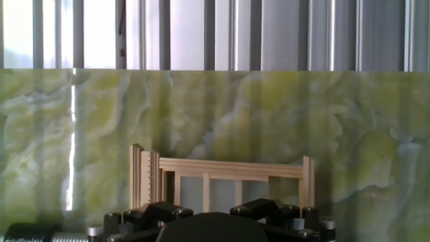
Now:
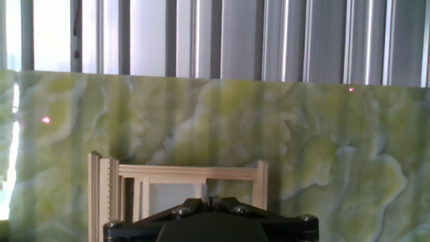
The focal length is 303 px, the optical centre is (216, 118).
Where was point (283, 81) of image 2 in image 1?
[331, 70]
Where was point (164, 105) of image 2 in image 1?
[204, 99]
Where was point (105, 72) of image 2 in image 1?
[147, 68]
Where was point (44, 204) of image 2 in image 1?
[92, 196]
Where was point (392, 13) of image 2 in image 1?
out of view
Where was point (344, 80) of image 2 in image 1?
[405, 68]
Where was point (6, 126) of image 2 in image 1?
[59, 121]
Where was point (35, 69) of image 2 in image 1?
[85, 67]
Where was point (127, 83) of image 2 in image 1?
[168, 78]
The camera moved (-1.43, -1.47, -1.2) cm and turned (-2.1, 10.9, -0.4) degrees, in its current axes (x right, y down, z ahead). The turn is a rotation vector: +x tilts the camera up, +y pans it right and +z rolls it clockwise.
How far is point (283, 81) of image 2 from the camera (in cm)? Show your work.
In image 1: (331, 70)
Lens distortion: small
Without the rotation = (331, 70) rotated by (2.1, -10.9, 0.4) degrees = (270, 62)
Shift in y = 62 − 81 = -19 px
Pixels from centre = 62 − 118 = -56 px
Depth = (focal length × move down − pixels from centre × move ahead) / shift = (303 × (-1.47) − (-56) × (-1.2)) / (-19) = (-445.41 − 67.2) / (-19) = -512.61 / (-19) = 27.0 cm
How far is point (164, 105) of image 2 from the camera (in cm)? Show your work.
In image 1: (204, 99)
Lens distortion: small
Without the rotation = (204, 99) rotated by (2.1, -10.9, 0.4) degrees = (145, 87)
Shift in x = 145 − 164 = -19 px
Pixels from centre = 145 − 216 = -71 px
Depth = (focal length × move right − pixels from centre × move ahead) / shift = (303 × (-1.43) − (-71) × (-1.2)) / (-19) = (-433.29 − 85.2) / (-19) = -518.49 / (-19) = 27.3 cm
